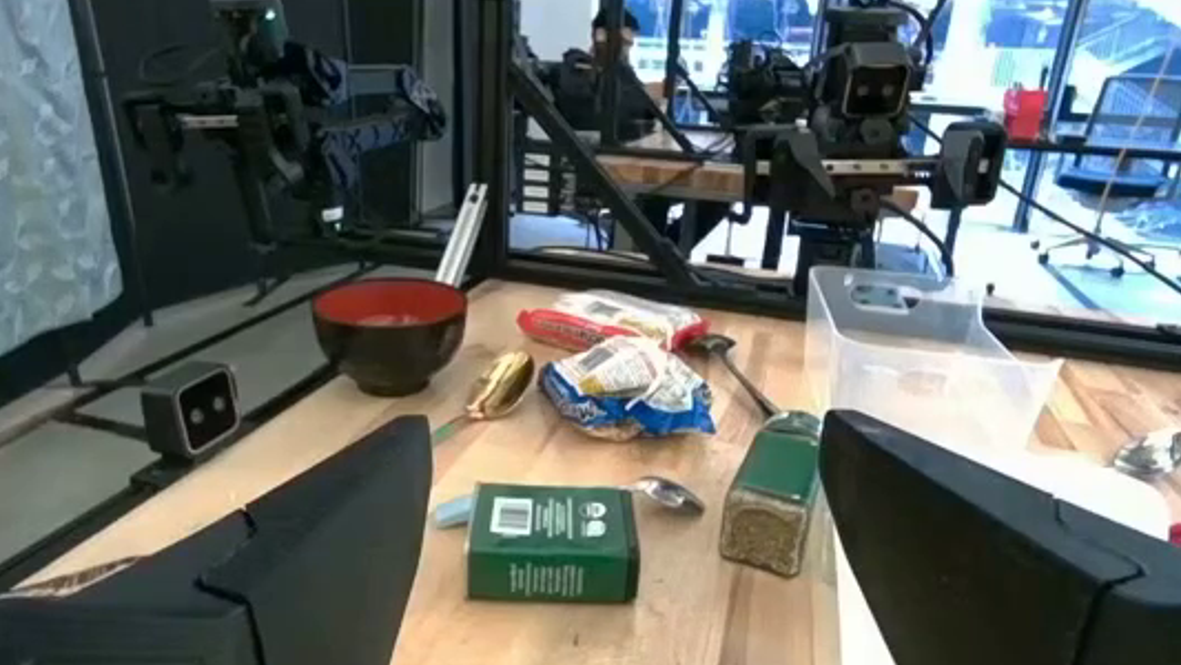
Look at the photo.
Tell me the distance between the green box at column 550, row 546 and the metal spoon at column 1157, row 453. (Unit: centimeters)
Looks like 44.0 centimeters.

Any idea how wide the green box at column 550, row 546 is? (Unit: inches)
It's about 3.1 inches across.

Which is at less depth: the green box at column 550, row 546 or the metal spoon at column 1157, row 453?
The green box is nearer the lens.

